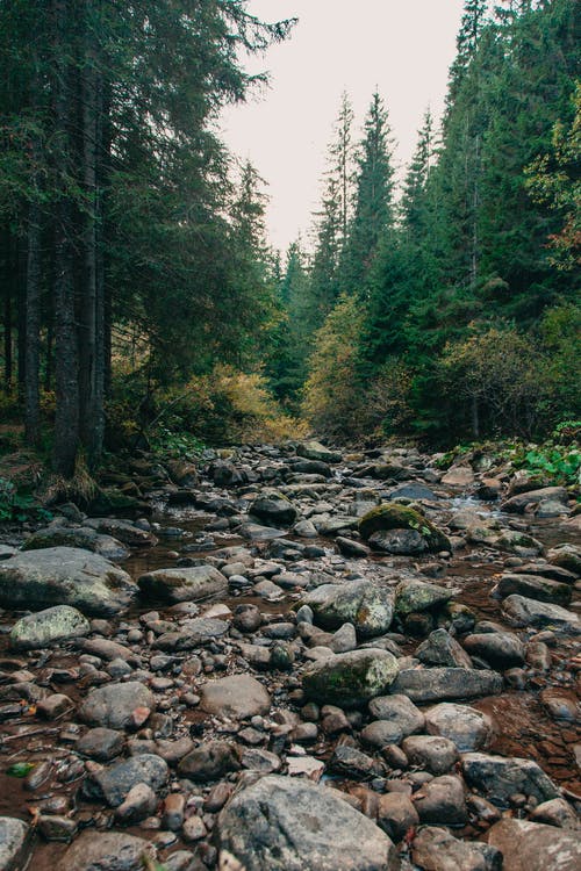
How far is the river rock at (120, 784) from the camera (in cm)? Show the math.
Opposite edges: (84, 795), (167, 764)
True size ≈ 40.2 cm
Apparent size = √((167 - 84)² + (795 - 764)²) = 89 px
Focal length ≈ 500 px
Distance from the camera = focal length × true size / apparent size = 500 × 40.2 / 89 = 225.8 cm
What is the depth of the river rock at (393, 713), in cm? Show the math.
Opposite edges: (373, 699), (423, 728)
True size ≈ 33.1 cm
Apparent size = √((423 - 373)² + (728 - 699)²) = 58 px
Distance from the camera = focal length × true size / apparent size = 500 × 33.1 / 58 = 285.3 cm
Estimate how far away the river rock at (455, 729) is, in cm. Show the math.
Opposite edges: (429, 708), (489, 744)
True size ≈ 39.0 cm
Apparent size = √((489 - 429)² + (744 - 708)²) = 70 px
Distance from the camera = focal length × true size / apparent size = 500 × 39.0 / 70 = 278.6 cm
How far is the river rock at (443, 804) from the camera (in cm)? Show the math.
Opposite edges: (412, 801), (466, 801)
True size ≈ 23.6 cm
Apparent size = 466 - 412 = 54 px
Distance from the camera = focal length × true size / apparent size = 500 × 23.6 / 54 = 218.5 cm
